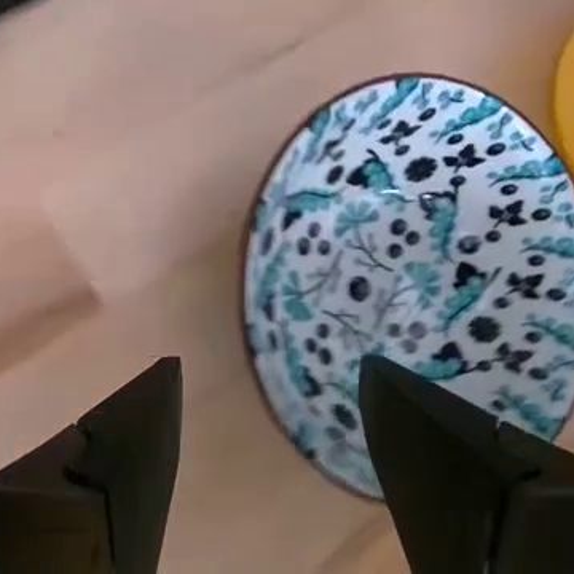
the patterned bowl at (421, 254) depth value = 192 mm
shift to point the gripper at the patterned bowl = right by 60 mm, then up by 0 mm
